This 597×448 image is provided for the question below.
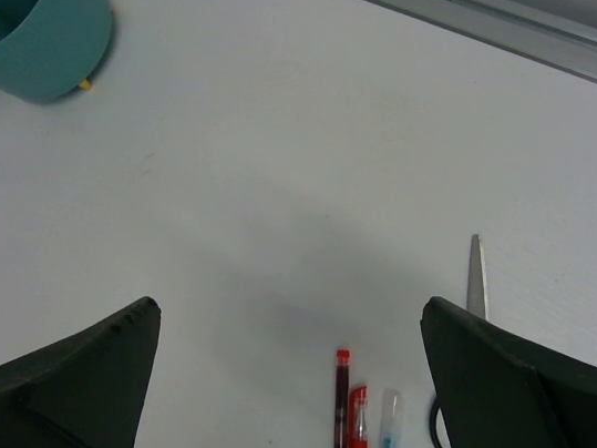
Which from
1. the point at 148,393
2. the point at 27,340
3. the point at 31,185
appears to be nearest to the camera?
the point at 148,393

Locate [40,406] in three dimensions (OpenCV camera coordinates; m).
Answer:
(-0.047, 0.033, 0.077)

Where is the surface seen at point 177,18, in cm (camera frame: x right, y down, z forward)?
(-12.1, -20.5, 43.9)

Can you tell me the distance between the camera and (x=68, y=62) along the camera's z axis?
40.3 cm

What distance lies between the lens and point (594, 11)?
1.165ft

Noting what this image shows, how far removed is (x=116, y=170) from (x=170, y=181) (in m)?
0.060

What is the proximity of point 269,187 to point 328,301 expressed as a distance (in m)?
0.107

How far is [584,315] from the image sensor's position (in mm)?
286

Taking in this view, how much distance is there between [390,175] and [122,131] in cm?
25.9

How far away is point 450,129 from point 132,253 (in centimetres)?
28.7

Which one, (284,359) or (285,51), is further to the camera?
(285,51)

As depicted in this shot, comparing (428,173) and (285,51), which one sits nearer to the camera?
(428,173)

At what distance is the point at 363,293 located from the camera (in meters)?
0.326

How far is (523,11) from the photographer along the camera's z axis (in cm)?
36.7

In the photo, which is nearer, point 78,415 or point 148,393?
point 78,415

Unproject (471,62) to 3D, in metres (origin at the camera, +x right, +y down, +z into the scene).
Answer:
(0.137, -0.128, 0.350)

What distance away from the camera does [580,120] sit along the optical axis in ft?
1.045

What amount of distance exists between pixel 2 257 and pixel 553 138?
0.497 m

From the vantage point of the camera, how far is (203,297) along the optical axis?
0.358m

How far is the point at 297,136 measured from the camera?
37.3 cm

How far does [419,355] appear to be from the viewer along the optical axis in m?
0.305

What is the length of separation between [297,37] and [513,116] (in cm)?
19.7

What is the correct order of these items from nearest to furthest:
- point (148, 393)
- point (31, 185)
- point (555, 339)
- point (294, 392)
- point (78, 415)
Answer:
point (78, 415) → point (555, 339) → point (294, 392) → point (148, 393) → point (31, 185)
